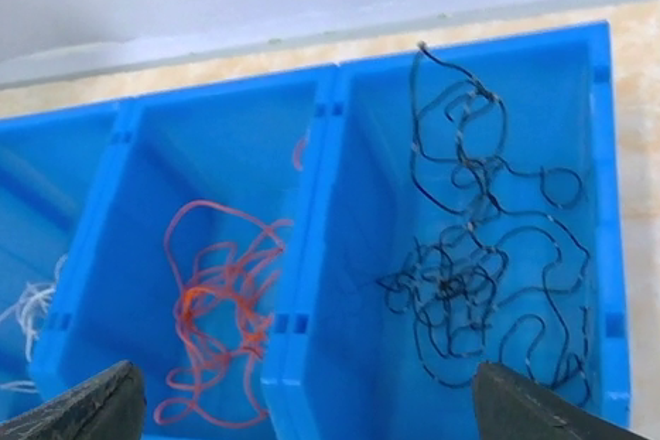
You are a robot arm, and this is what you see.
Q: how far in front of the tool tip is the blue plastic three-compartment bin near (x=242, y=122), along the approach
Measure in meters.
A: About 0.277 meters
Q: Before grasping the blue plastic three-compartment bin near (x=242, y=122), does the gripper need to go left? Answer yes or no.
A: Yes
